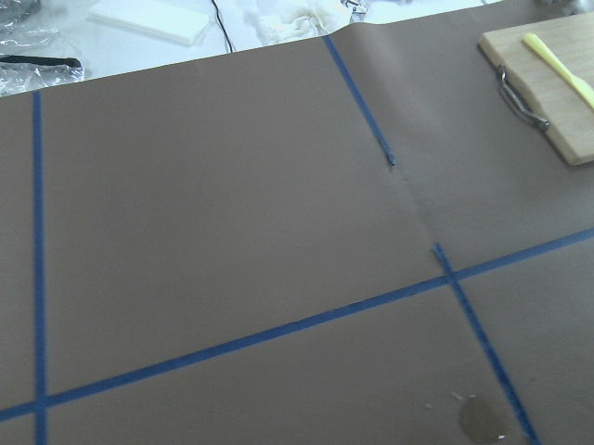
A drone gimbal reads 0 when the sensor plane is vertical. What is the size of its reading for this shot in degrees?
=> 60
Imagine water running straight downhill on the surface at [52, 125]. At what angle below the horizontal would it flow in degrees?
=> 0
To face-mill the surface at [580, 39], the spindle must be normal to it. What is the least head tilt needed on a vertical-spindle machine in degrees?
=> 1
